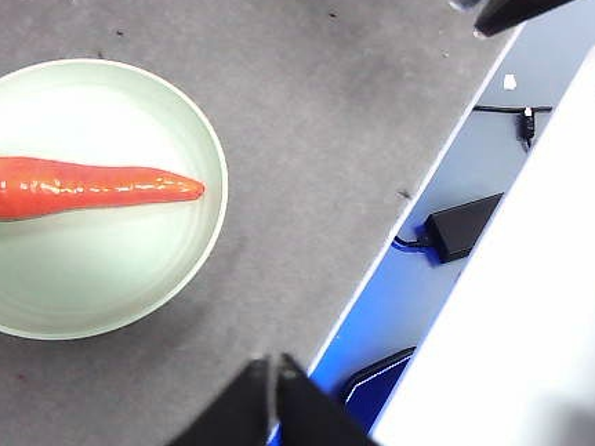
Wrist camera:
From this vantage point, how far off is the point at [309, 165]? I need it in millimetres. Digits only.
449
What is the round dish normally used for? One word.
Serving
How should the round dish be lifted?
Grip its rim and keep it level.
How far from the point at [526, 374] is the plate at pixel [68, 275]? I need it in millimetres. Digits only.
297
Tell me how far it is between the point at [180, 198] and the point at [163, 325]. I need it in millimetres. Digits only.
85
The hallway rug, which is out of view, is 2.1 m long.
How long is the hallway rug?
The hallway rug is 2.1 m long.
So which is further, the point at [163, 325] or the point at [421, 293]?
point at [421, 293]
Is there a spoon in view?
No, there isn't.
